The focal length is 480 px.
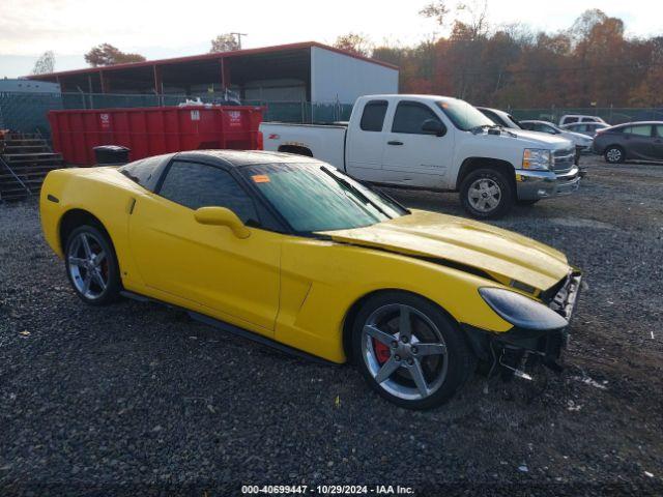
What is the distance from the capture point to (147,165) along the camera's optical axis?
407 centimetres

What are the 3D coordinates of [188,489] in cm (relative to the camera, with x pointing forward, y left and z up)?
(221, 66, -110)

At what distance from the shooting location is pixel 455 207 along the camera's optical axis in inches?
359

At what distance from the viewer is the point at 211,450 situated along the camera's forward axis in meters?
2.46

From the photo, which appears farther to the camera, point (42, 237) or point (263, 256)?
point (42, 237)

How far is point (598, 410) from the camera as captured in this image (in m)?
2.85

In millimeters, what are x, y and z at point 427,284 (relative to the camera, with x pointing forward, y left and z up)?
(2561, -506, -189)

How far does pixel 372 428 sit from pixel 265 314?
95 centimetres

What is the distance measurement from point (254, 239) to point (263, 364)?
875 millimetres

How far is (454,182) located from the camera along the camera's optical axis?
8258mm

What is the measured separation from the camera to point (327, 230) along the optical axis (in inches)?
124

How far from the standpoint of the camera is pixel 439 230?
11.3 feet

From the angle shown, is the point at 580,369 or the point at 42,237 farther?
the point at 42,237

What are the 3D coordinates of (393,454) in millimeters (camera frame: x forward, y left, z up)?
(2463, -313, -1045)

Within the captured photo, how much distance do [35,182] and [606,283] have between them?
35.7 ft

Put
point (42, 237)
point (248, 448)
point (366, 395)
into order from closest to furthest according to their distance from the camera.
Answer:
point (248, 448)
point (366, 395)
point (42, 237)

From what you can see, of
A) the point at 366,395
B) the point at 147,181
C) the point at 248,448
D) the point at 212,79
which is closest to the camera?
the point at 248,448

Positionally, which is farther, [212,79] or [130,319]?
[212,79]

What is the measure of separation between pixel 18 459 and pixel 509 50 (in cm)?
5906

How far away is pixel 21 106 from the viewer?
1402 cm

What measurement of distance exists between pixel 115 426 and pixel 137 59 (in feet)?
282

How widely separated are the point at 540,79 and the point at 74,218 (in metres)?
54.0

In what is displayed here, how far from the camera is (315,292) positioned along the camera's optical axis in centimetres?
286
